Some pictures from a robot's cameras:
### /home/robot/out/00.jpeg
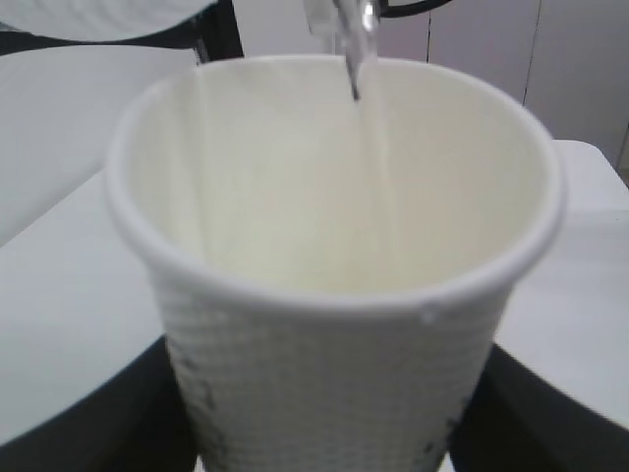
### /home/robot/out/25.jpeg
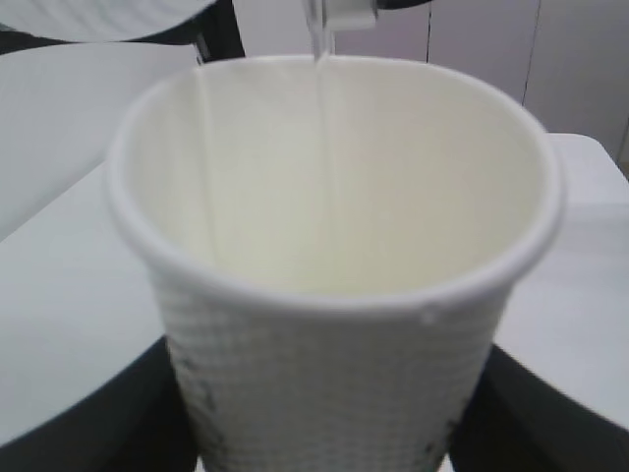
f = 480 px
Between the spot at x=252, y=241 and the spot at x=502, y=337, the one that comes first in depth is the spot at x=252, y=241.
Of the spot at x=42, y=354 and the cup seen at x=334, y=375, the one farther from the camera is the spot at x=42, y=354.
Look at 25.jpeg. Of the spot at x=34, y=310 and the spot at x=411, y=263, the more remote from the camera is the spot at x=34, y=310.
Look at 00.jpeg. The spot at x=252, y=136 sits 119 millimeters from the camera.
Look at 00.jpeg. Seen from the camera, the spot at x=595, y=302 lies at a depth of 349 millimeters.
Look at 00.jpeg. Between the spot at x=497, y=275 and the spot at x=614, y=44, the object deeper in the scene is the spot at x=614, y=44.
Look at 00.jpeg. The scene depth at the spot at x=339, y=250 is 139 millimeters.
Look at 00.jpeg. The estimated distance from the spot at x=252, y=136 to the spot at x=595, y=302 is 325 millimeters.
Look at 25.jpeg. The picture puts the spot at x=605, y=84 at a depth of 1759 millimeters.
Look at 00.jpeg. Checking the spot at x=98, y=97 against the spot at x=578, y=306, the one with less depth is the spot at x=578, y=306.
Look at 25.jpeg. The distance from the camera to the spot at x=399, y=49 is 1950 millimeters.
